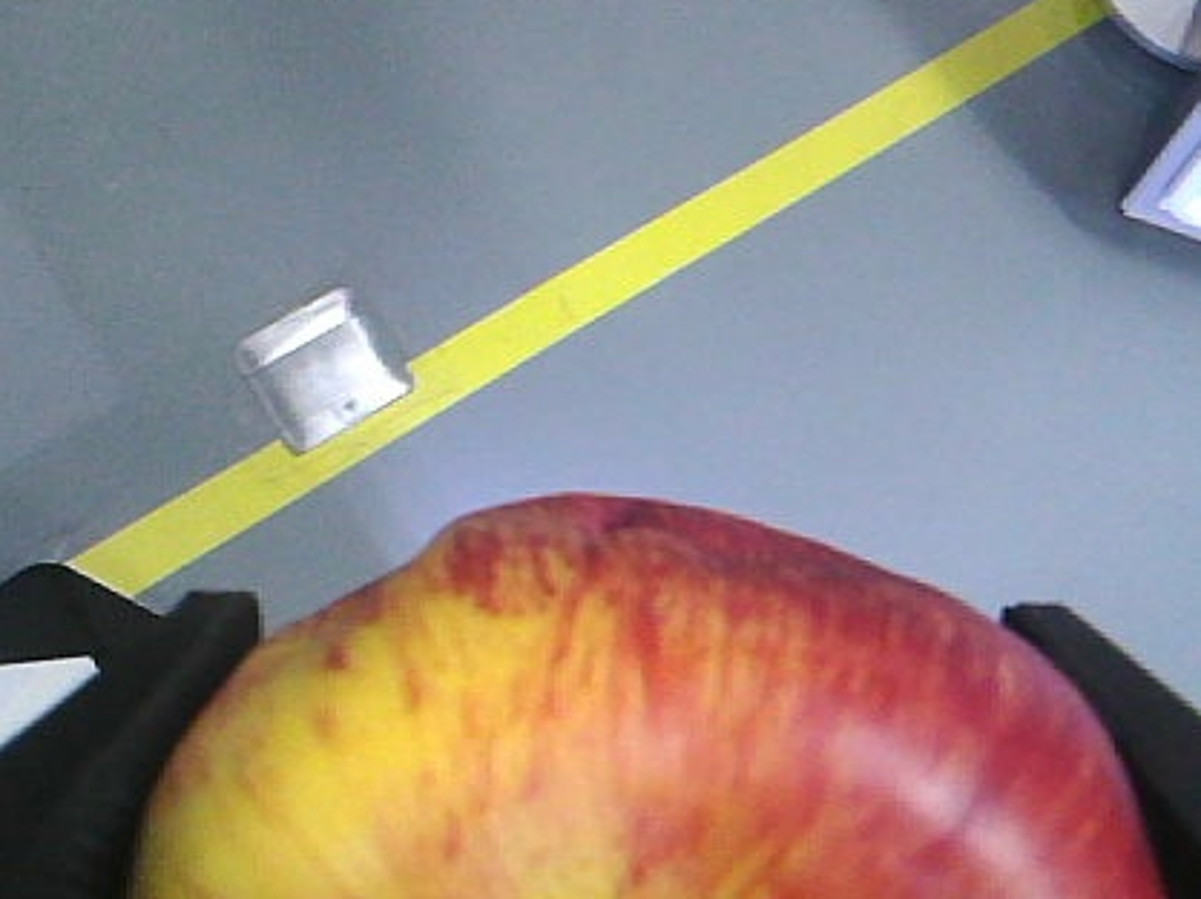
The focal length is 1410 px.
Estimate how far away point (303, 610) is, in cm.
110.2
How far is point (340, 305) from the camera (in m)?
1.218
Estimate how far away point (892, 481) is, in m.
1.179
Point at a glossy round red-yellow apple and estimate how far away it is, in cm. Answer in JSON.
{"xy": [630, 794], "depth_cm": 8.3}
